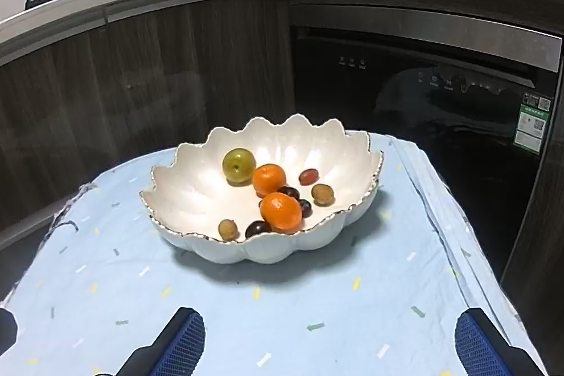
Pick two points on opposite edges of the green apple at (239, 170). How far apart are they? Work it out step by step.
Physical span ≈ 5.2 cm
Opposite edges: (239, 147), (239, 186)
Span in the image = 186 - 147 = 39 px
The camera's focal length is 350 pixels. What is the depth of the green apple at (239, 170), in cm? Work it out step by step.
Distance = focal length · physical span / span in the image = 350 · 5.2 / 39 = 46.7 cm
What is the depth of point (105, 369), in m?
0.246
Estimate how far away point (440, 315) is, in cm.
28.9
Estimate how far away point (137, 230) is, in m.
0.414
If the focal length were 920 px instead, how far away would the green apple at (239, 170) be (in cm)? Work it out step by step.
Distance = focal length · physical span / span in the image = 920 · 5.2 / 39 = 122.7 cm
